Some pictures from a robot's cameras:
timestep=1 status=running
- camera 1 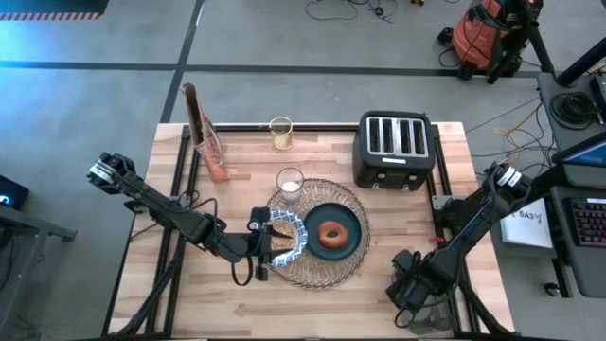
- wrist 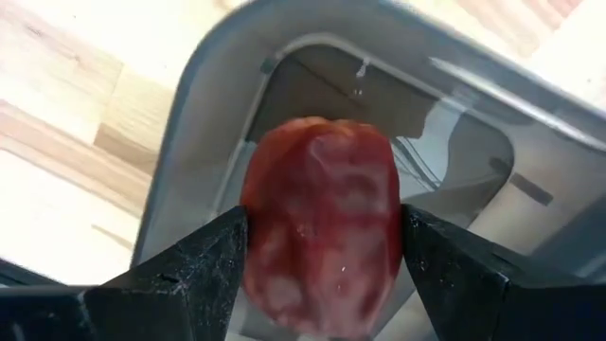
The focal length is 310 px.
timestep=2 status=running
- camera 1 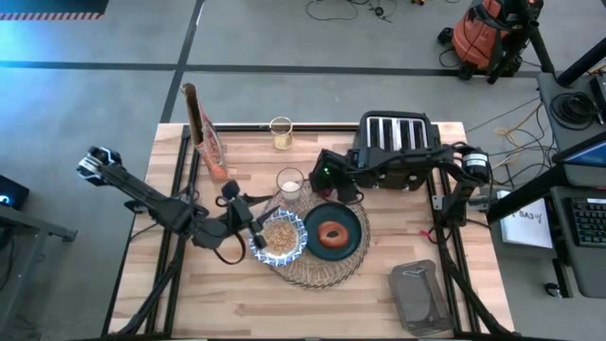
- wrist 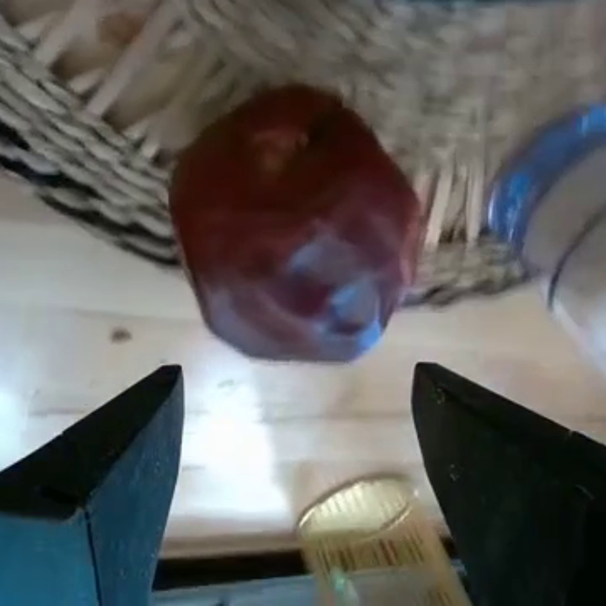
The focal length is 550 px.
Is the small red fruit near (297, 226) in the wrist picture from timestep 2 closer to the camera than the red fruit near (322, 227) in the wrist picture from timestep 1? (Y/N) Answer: N.
